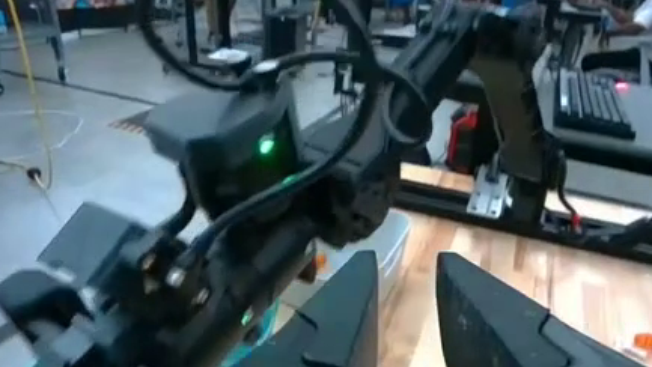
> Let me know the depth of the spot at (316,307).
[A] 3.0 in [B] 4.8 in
[A]
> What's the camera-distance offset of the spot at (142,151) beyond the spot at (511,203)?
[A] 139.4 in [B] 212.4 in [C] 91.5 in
[C]
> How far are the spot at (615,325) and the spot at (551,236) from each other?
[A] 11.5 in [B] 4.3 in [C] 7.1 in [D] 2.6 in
[C]
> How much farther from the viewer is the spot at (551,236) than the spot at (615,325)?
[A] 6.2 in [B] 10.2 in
[A]
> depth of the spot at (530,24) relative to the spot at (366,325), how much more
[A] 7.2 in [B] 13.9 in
[B]
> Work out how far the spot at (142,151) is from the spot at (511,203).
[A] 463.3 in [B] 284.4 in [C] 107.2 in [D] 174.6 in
[C]
